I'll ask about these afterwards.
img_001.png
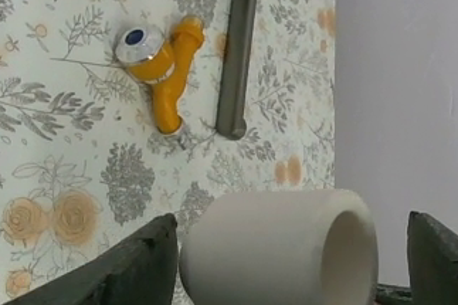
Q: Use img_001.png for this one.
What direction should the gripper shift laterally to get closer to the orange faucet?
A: Left
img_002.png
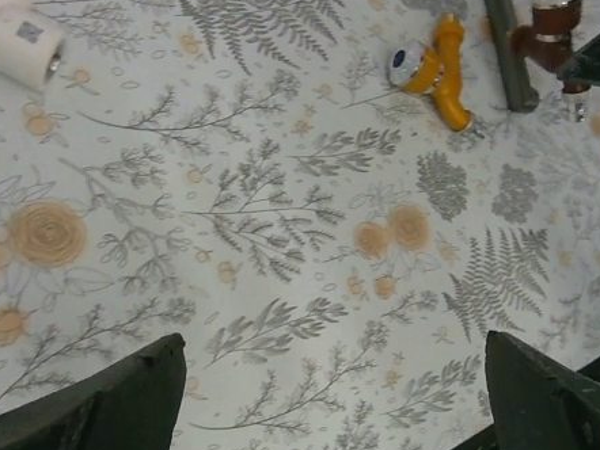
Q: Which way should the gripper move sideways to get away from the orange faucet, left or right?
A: Left
